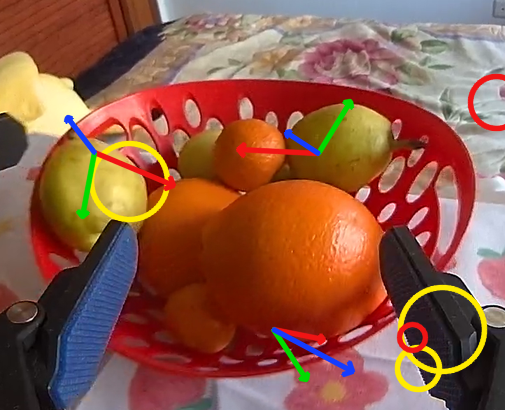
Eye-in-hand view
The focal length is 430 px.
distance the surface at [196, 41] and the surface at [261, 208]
1124 mm
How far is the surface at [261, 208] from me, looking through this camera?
187 mm
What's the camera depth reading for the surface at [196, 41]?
1191 mm
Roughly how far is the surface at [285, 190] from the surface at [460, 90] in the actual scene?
881 mm
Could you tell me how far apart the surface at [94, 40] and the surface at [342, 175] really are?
1113 mm
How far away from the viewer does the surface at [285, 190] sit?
193 mm
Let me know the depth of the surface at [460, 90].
894 mm
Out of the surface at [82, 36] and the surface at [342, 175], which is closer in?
the surface at [342, 175]
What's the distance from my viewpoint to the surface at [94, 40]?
1129 mm
